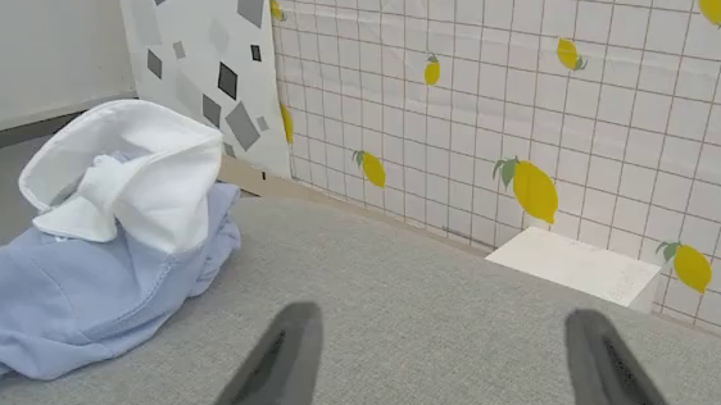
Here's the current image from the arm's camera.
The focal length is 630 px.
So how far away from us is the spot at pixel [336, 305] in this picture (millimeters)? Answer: 413 millimeters
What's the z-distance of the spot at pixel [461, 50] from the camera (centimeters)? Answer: 100.8 centimeters
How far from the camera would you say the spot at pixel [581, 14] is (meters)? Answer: 0.860 meters
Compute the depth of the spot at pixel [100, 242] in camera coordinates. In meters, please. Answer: 0.398 meters
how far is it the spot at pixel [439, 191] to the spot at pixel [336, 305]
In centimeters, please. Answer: 74.4 centimeters
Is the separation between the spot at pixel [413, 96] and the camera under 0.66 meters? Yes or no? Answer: No
